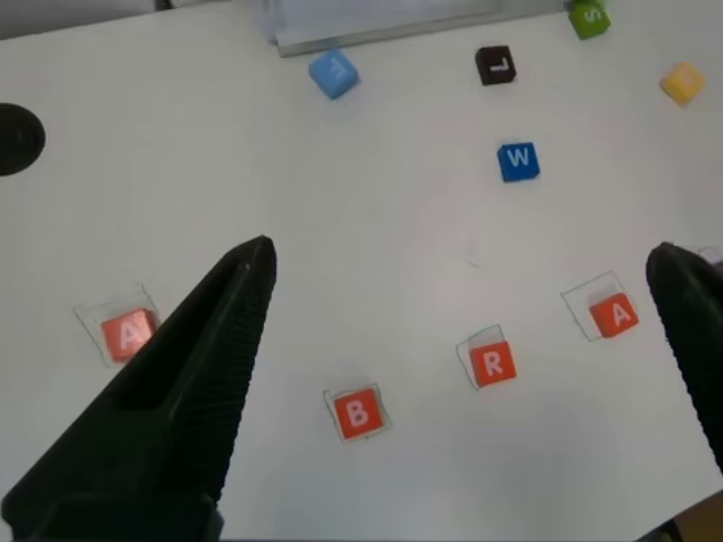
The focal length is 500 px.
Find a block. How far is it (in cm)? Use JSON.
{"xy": [333, 74], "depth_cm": 41.2}
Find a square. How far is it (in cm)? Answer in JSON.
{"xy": [515, 154], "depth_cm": 43.1}
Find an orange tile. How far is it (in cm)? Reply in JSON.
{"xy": [614, 313], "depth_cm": 42.1}
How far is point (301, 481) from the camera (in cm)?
35.8
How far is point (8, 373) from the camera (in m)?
0.336
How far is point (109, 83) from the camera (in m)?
0.389
